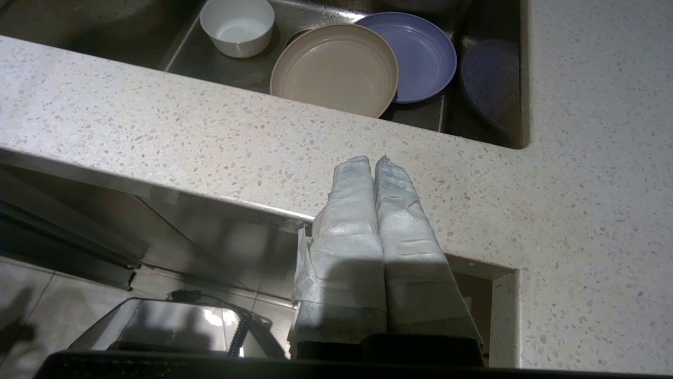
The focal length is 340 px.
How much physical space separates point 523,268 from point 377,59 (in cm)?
40.5

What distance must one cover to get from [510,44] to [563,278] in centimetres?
26.3

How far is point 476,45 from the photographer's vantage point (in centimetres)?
49.4

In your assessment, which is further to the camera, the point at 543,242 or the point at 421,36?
the point at 421,36

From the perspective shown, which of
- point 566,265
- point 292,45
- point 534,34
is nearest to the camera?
point 566,265

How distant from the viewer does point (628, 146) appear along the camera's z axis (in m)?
0.297

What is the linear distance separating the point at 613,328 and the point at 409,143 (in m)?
0.193

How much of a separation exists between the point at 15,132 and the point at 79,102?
4.9 centimetres

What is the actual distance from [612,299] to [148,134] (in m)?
0.369

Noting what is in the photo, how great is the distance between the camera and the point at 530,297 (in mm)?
237

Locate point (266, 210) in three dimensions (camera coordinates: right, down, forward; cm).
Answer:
(-5.3, 1.3, 24.9)

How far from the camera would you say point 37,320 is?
1.019m

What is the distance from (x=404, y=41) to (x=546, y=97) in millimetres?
361

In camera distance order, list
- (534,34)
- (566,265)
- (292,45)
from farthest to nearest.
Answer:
(292,45), (534,34), (566,265)

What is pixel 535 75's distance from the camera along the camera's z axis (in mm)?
322

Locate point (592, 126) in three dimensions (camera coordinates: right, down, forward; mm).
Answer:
(229, -60, 303)

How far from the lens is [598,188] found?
0.277 metres

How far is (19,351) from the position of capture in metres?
0.982

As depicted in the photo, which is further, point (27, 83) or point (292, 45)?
point (292, 45)

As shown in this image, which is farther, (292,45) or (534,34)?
(292,45)

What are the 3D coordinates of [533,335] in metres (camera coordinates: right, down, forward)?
(0.131, 0.096, 0.227)

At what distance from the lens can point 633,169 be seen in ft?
0.941

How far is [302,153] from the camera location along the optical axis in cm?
26.7
